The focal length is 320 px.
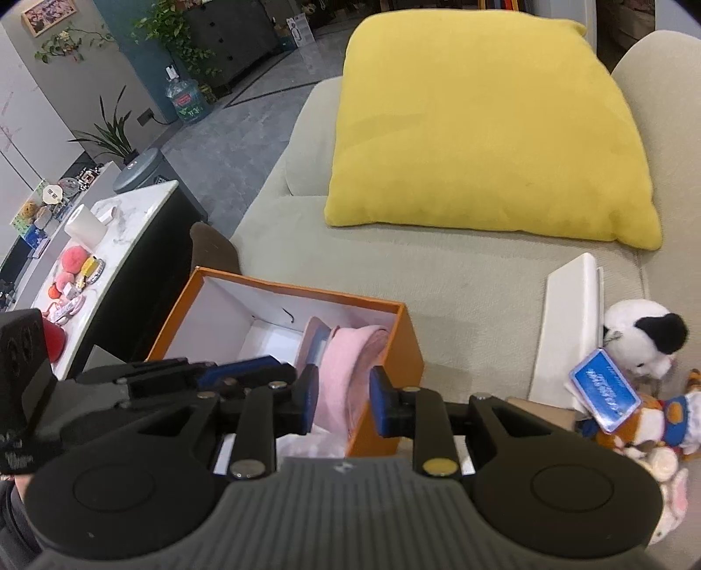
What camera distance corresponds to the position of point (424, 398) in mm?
86

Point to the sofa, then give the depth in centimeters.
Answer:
[460, 280], 35.8 centimeters

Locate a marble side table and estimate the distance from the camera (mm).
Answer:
(127, 228), 742 mm

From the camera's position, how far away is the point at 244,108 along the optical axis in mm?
2131

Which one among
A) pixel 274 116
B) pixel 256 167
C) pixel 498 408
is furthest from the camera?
pixel 274 116

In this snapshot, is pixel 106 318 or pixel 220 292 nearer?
pixel 220 292

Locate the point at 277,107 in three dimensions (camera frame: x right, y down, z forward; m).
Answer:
(-0.446, -1.242, 1.920)

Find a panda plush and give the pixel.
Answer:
[644, 337]

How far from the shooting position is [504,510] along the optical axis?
4.2 cm

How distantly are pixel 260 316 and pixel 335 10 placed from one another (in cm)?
476.6

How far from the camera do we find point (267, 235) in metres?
0.525

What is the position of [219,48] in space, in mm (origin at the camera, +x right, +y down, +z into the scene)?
(-1195, -2347, 2330)

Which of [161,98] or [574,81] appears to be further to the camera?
[161,98]

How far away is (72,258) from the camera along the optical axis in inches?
27.48

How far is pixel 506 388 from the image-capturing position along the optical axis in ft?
0.916

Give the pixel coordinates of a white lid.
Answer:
(565, 333)

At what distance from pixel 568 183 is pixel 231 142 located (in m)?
2.007

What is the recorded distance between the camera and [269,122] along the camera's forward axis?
1814 mm

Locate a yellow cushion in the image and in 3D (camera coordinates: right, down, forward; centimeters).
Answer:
(482, 131), at (15.9, -18.4, 31.8)

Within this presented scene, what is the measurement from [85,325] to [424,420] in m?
0.803

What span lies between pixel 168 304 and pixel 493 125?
0.856 metres

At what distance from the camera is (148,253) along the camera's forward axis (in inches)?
29.14
